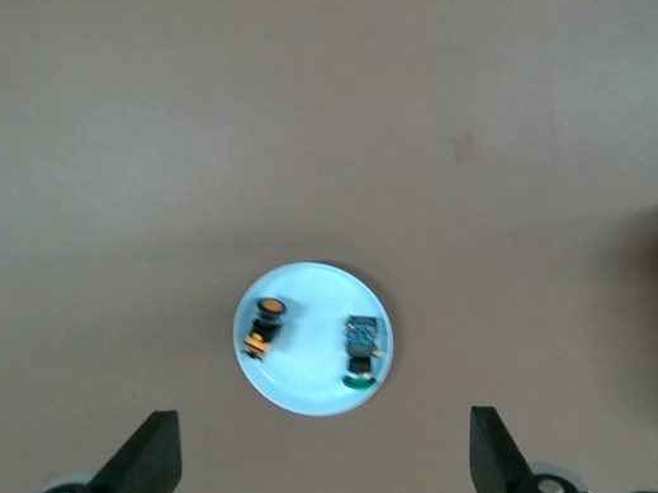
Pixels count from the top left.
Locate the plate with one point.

(x=311, y=383)

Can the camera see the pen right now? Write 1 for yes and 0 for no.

0

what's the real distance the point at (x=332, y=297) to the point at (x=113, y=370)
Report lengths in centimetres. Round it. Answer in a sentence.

The direct distance between the point at (x=332, y=297) and the point at (x=113, y=370) works out to 31 centimeters.

